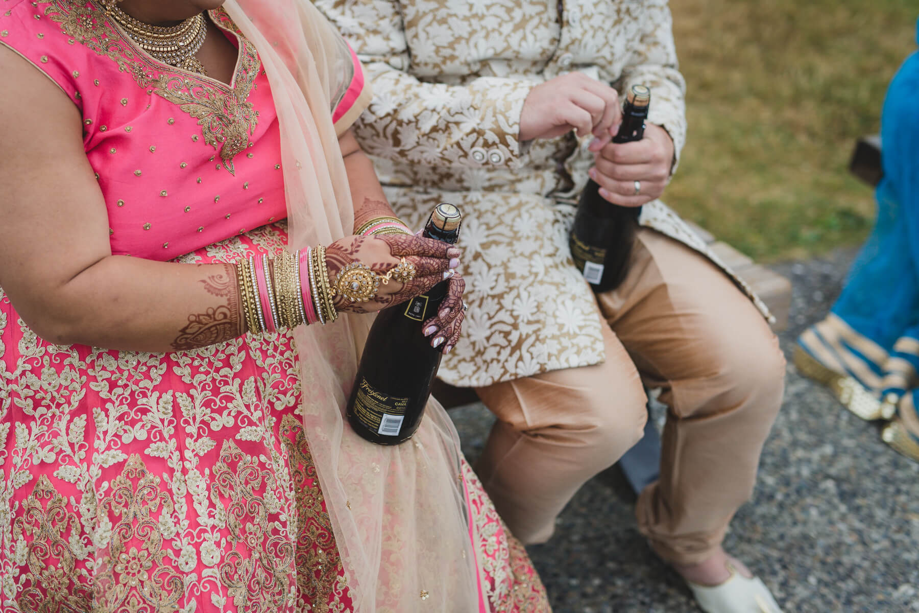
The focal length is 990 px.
(1) From where this photo was taken, how far away is the gold bangle at 324,285 in inches?
Solution: approximately 37.3 inches
(2) Is it the case that point 16,69 lies farther from the camera than point 685,322? Answer yes or no.
Solution: no
(3) Tell me the distance from the camera to the pink bangle at 265,293. Report lengths in inches.
Solution: approximately 37.2 inches
(4) Compute the depth of the champagne bottle at 401,356 in camera coordinates. Report lengths in inches.
Solution: approximately 41.5 inches
(5) How far away from the viewer does point 325,267 sit in inches?
Solution: approximately 37.5 inches
(6) Is point 301,43 out past 30 inches from the camera? Answer yes or no.
Solution: yes
